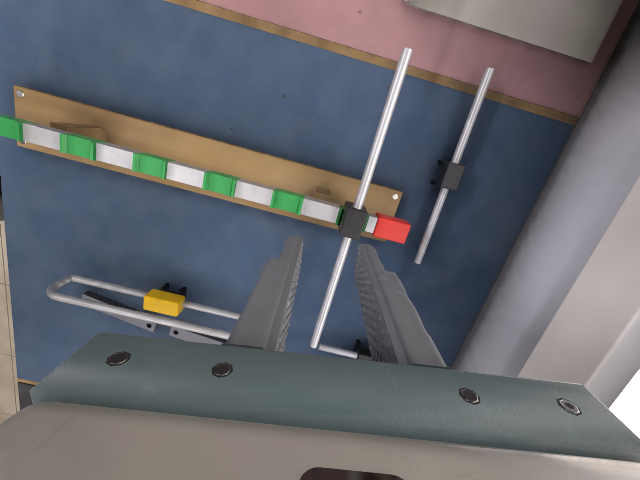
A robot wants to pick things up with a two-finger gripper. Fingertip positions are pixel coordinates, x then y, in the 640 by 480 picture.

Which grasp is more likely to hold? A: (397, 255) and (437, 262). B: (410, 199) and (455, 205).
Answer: B

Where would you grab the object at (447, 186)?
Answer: [[419, 168], [469, 176]]

